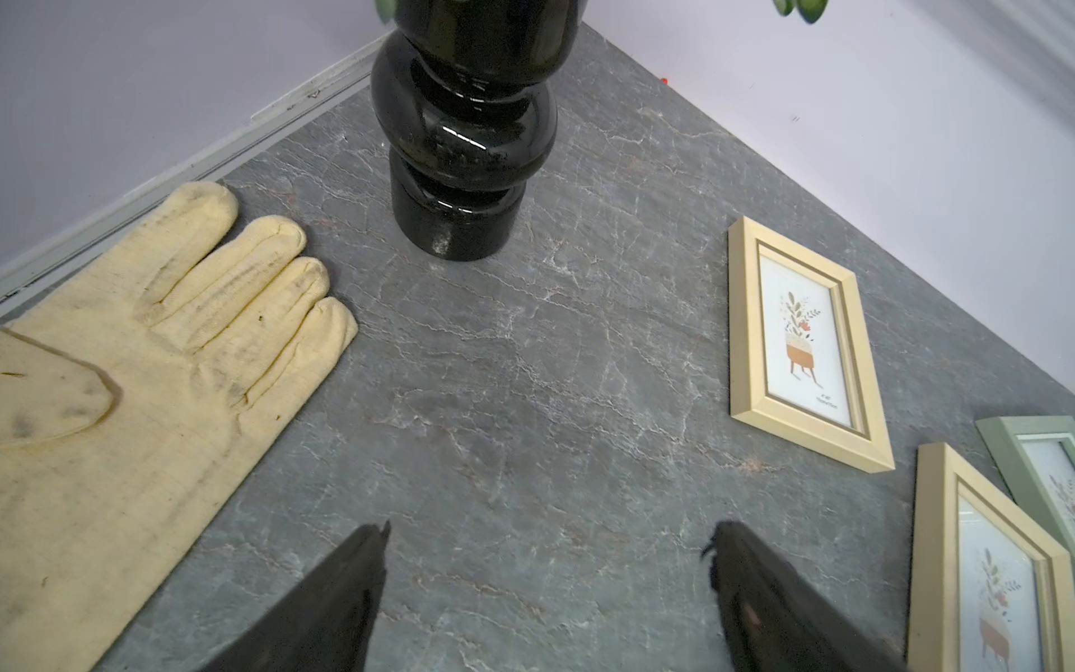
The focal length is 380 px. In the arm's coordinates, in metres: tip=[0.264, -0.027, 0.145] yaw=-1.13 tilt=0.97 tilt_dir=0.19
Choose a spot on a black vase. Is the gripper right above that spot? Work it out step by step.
Black vase: at (464, 106)
Where the gripper would land: (457, 536)
Offset right in the picture ≈ -0.029 m
Offset up in the picture ≈ 0.183 m
Picture right, in the arm's axes = (cos(yaw), sin(yaw)) = (cos(-1.13), sin(-1.13)) = (0.427, -0.904)
Picture up, in the arm's axes = (-sin(yaw), cos(yaw)) = (0.904, 0.427)
Move = offset right * picture right + offset up * picture up = -0.029 * (0.427, -0.904) + 0.183 * (0.904, 0.427) = (0.153, 0.104) m
New position = tip + move = (0.264, -0.027) + (0.153, 0.104) = (0.417, 0.077) m
Distance to move = sqrt(0.153^2 + 0.104^2) = 0.185 m
Lined up (within 0.02 m)? 0.185 >= 0.02, so no
